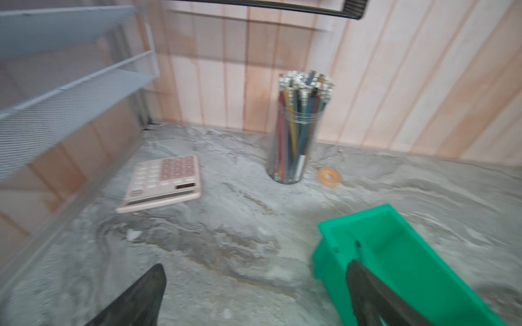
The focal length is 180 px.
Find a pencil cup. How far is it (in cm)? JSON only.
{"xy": [296, 126], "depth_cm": 30.2}
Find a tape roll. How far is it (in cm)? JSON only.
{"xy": [329, 177], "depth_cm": 39.4}
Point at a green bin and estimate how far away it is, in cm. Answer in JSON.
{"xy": [394, 250], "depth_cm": 25.2}
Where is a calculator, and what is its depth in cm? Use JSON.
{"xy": [165, 182], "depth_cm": 33.6}
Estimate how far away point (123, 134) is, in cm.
46.9
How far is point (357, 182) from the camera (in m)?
0.401
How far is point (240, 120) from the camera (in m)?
0.520
